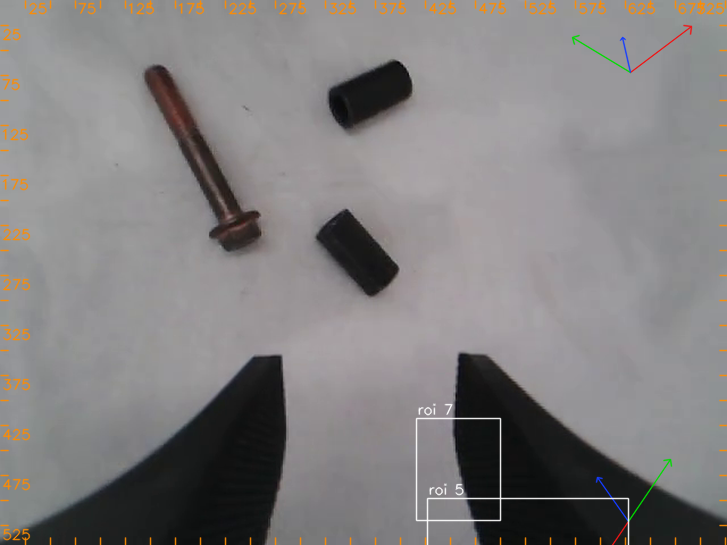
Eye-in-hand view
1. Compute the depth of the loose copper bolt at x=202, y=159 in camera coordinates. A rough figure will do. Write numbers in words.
two hundred sixteen millimetres
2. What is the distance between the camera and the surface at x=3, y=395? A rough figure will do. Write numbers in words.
one hundred ninety-two millimetres
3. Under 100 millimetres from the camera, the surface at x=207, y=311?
no
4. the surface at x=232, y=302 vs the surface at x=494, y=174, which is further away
the surface at x=494, y=174
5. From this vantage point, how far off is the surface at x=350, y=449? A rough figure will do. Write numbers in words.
two hundred thirty-four millimetres
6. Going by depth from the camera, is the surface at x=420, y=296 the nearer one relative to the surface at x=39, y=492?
no
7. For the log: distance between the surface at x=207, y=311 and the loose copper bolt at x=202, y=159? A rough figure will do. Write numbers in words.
fifty-nine millimetres
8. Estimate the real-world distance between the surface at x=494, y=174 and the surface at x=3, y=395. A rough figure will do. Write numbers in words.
two hundred twenty-six millimetres
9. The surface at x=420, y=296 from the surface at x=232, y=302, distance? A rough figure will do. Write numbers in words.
eighty-five millimetres
